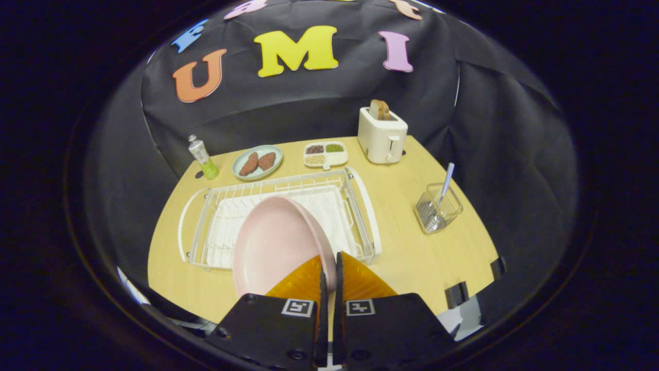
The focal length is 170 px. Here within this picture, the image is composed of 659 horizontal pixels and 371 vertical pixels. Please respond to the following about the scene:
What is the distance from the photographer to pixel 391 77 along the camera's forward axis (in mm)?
572

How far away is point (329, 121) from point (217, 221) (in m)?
0.67

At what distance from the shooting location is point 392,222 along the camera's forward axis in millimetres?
404

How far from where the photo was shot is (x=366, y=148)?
580 millimetres

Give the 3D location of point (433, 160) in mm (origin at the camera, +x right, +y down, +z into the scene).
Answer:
(403, -136, 579)

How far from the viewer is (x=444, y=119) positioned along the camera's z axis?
754 mm

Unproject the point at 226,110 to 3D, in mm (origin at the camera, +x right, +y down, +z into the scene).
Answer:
(-509, -430, 565)

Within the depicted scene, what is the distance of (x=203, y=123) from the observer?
22.30 inches

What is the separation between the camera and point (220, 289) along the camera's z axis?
0.838ft

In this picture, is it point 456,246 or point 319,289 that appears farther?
point 456,246

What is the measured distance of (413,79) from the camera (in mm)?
574

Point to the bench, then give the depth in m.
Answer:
(412, 252), 0.333 m

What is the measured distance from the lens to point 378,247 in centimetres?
26.7

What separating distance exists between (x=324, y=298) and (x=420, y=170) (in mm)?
582

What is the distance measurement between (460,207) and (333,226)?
305mm

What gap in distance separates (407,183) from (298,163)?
0.39 metres

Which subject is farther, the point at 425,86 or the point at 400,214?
the point at 425,86

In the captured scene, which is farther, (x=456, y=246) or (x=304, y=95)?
(x=304, y=95)
